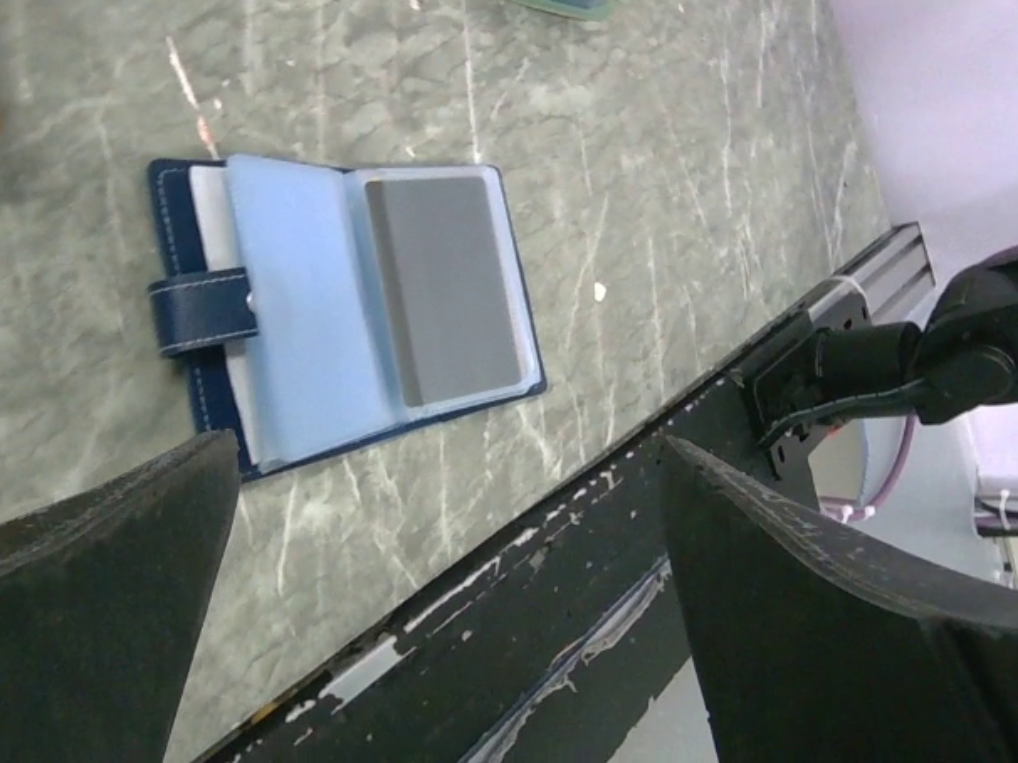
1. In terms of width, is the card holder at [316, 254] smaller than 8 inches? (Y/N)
Y
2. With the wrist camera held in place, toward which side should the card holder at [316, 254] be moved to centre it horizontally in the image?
right
